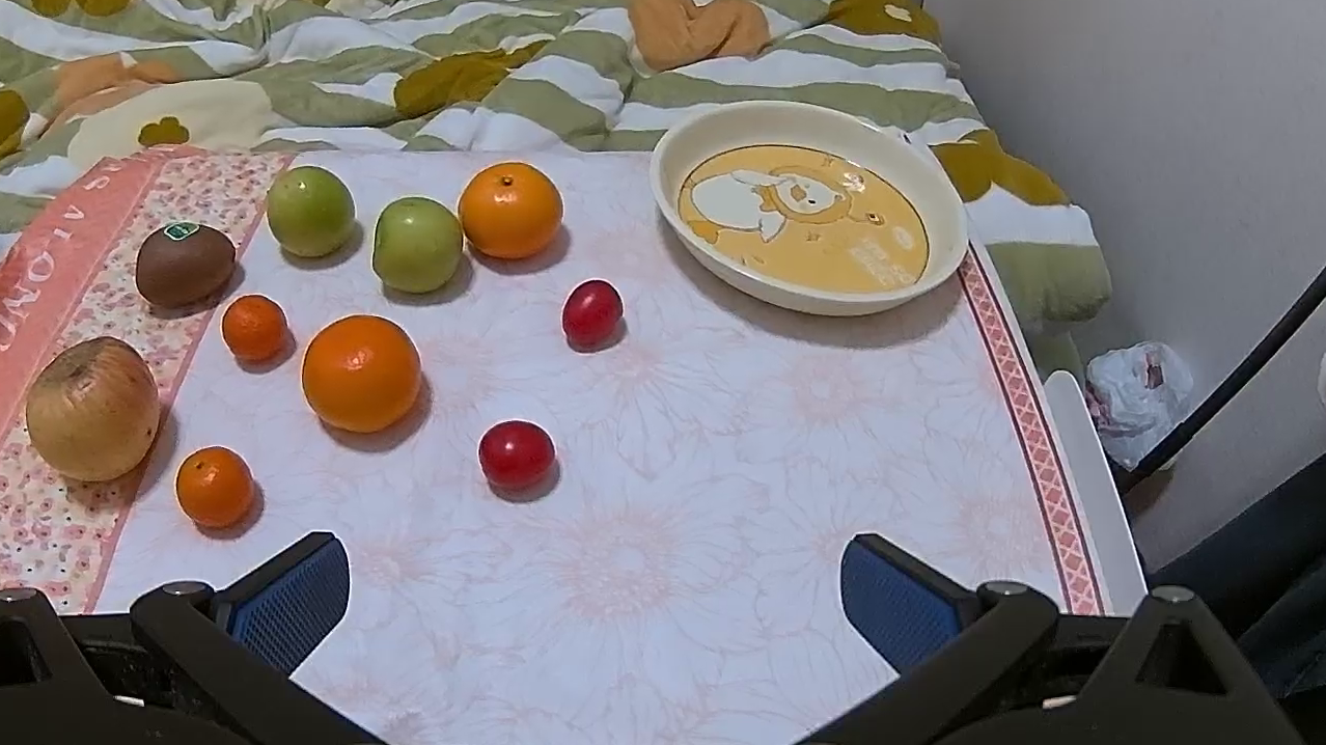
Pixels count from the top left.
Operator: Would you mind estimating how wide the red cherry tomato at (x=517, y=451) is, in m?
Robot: 0.033 m
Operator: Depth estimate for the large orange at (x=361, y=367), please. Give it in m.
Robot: 0.345 m
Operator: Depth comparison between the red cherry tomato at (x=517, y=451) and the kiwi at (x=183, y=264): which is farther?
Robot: The kiwi
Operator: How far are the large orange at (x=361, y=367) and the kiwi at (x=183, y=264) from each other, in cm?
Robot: 15.3 cm
